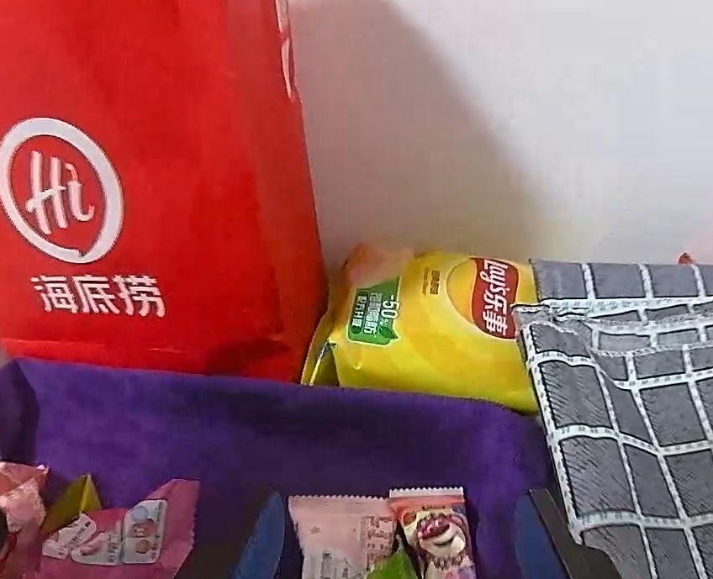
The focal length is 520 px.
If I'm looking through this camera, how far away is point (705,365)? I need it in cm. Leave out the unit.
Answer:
25.4
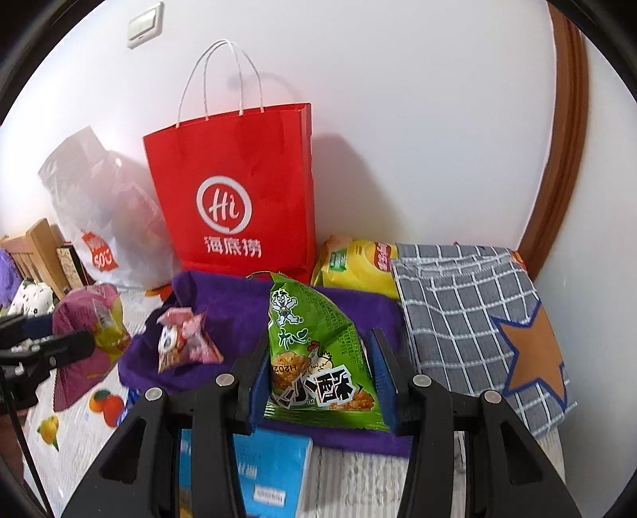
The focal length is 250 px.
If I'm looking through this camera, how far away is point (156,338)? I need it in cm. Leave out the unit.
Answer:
28.0
